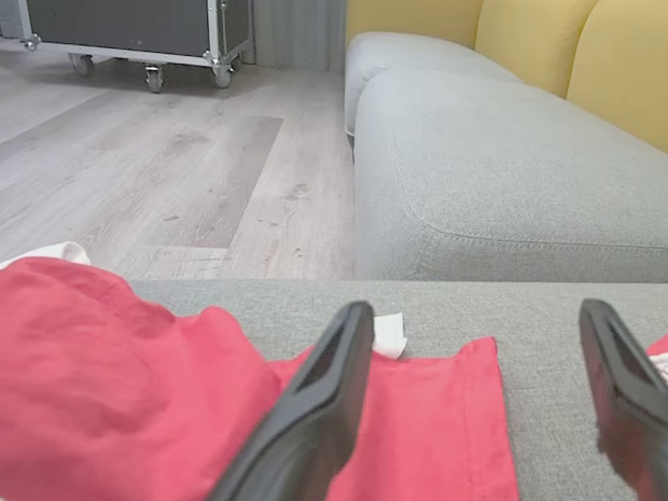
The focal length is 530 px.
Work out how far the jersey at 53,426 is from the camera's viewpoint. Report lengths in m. 0.179
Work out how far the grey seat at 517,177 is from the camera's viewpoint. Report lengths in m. 0.623
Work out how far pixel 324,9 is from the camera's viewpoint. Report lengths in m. 3.287
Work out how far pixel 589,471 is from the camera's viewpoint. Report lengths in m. 0.191
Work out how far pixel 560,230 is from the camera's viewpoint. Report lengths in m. 0.544
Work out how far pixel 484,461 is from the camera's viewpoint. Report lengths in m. 0.182
